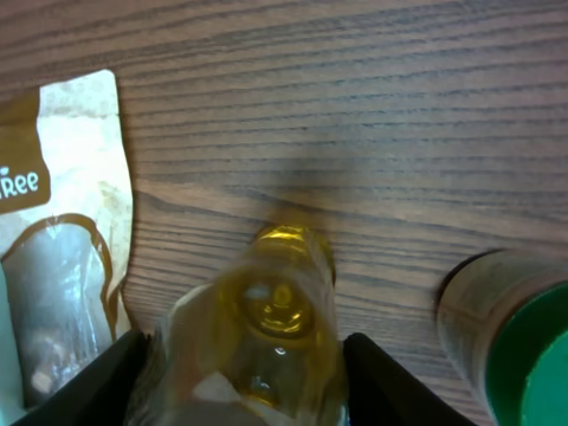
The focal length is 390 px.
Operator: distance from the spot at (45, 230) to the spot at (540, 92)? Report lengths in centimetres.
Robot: about 25.2 centimetres
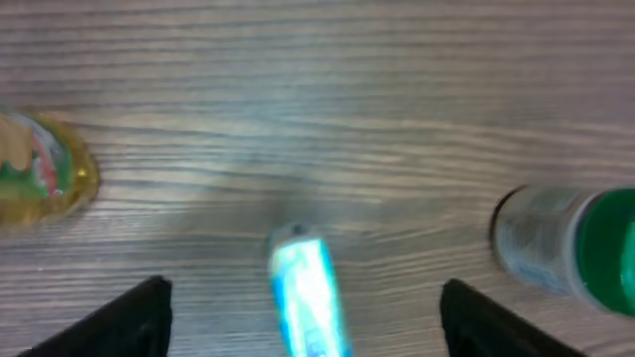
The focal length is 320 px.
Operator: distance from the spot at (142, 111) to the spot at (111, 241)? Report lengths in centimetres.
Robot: about 7.6 centimetres
